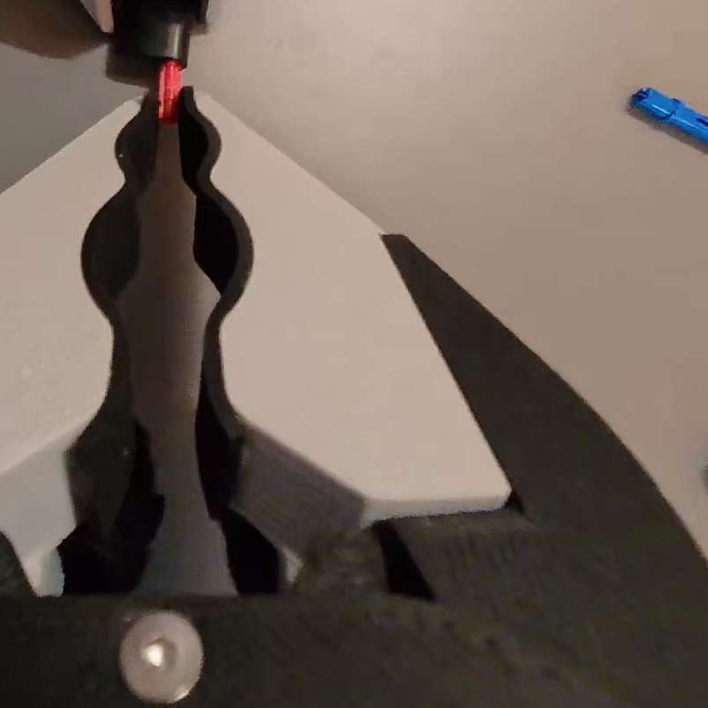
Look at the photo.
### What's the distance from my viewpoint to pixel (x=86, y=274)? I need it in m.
approx. 0.083 metres

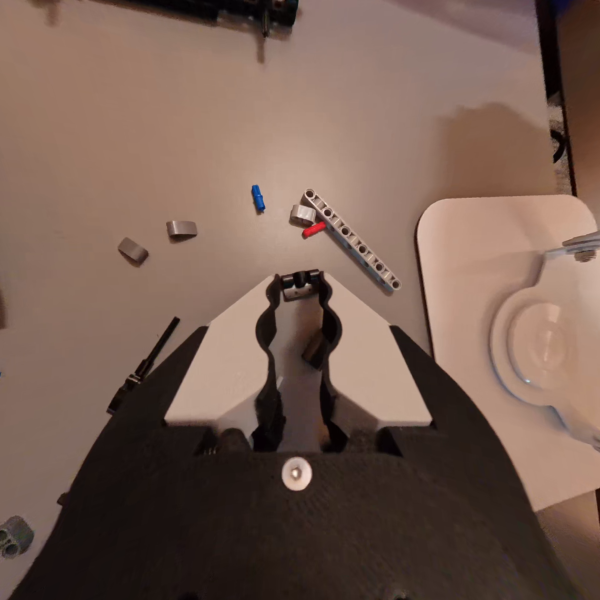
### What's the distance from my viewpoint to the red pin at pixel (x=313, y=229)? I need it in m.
approx. 0.160 metres

